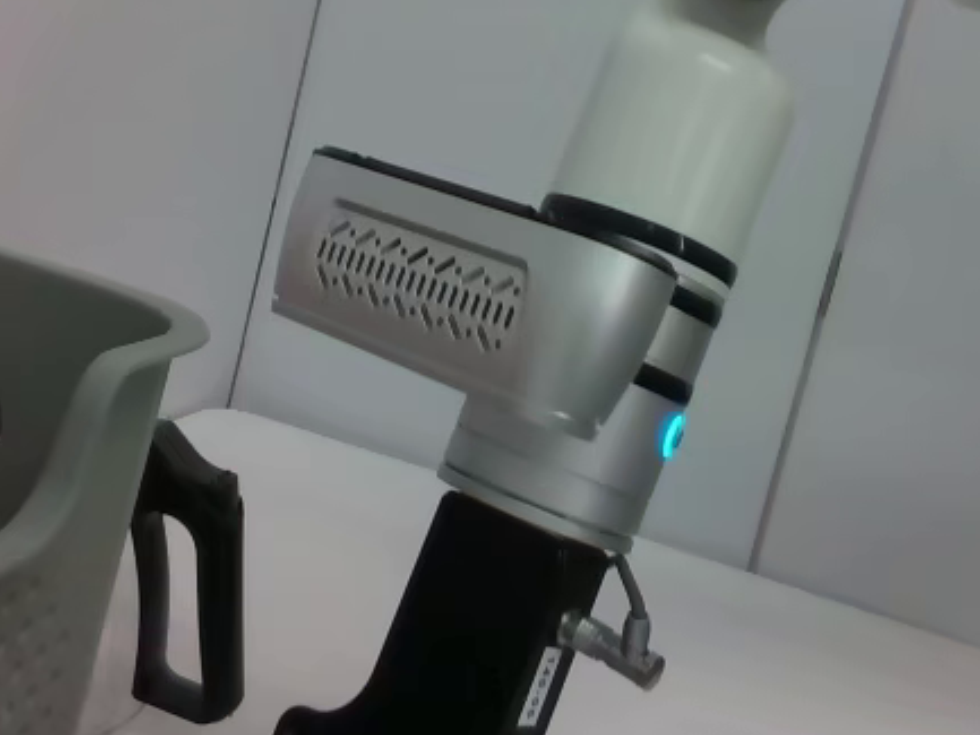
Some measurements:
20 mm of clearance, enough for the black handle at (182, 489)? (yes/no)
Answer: no
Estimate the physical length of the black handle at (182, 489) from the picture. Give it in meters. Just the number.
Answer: 0.104
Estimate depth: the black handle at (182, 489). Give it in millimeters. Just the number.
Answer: 498
